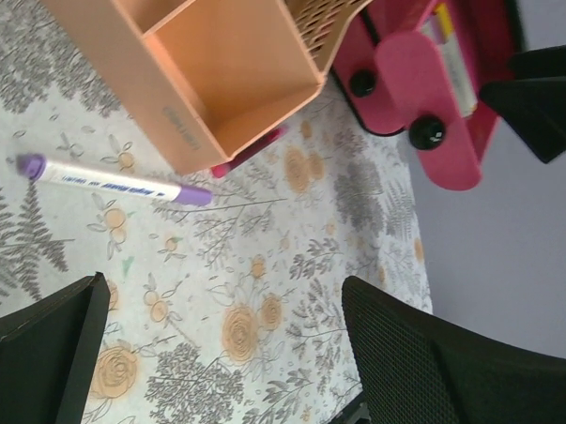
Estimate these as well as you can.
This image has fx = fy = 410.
Is the marker at x=42, y=169 located at the right of the gripper, in this picture? Return a boolean.
Answer:
False
how much further forward from the jaw tips to the marker at x=42, y=169
Answer:
Around 6.0 centimetres to go.
